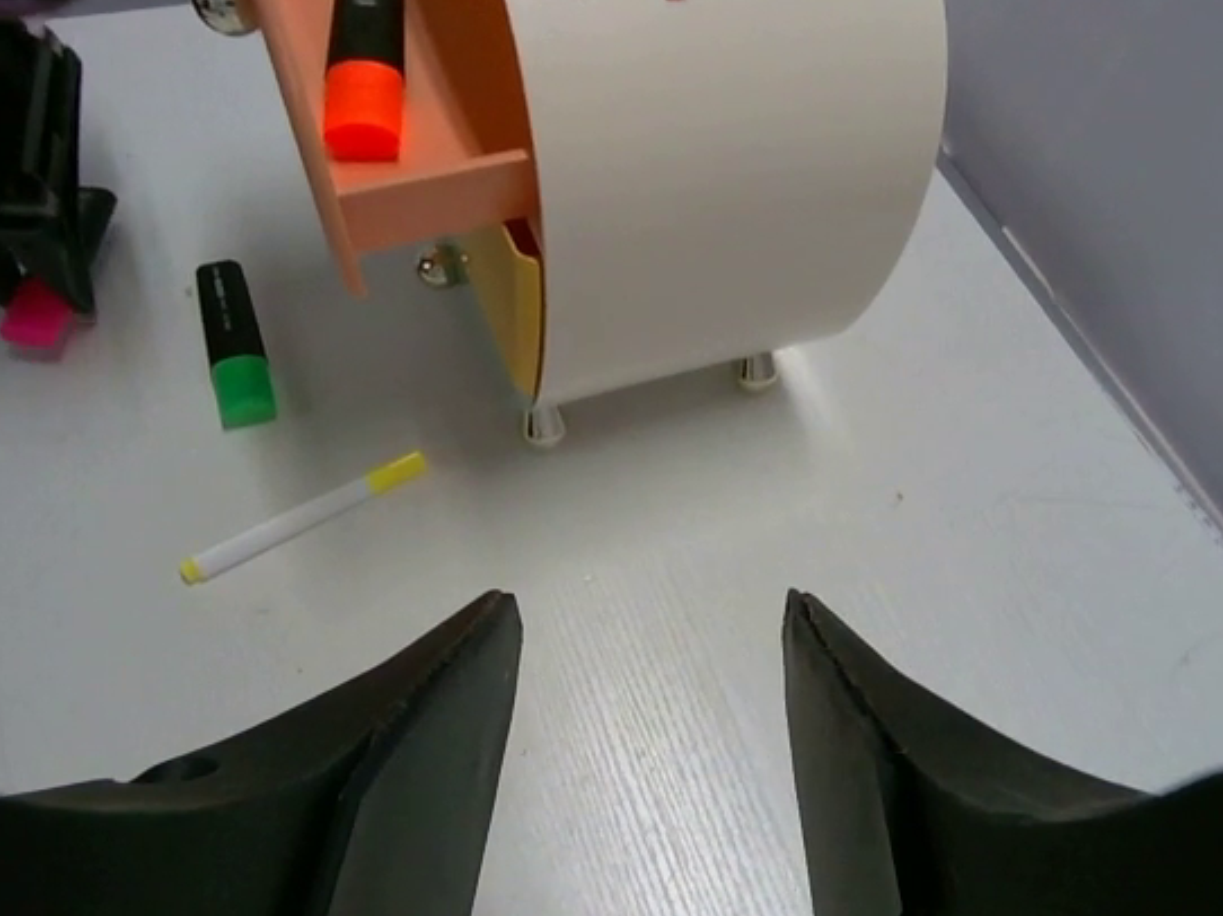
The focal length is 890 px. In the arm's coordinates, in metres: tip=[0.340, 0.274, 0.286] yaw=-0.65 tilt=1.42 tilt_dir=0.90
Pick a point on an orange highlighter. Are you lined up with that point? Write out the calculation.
Orange highlighter: at (364, 64)
Going straight down, the gripper lands at: (573, 865)
Gap right in the image ≈ -0.100 m
Gap up in the image ≈ 0.234 m
Image right, in the arm's axes = (cos(yaw), sin(yaw)) = (cos(-0.65), sin(-0.65)) = (0.796, -0.605)
Image up, in the arm's axes = (-sin(yaw), cos(yaw)) = (0.605, 0.796)
Move = gap right × image right + gap up × image up = -0.100 × (0.796, -0.605) + 0.234 × (0.605, 0.796) = (0.062, 0.247) m
New position = tip + move = (0.340, 0.274) + (0.062, 0.247) = (0.402, 0.521) m
Length of the move = √(0.062² + 0.247²) = 0.255 m
Lined up (within 0.02 m)? 0.255 ≥ 0.02, so no
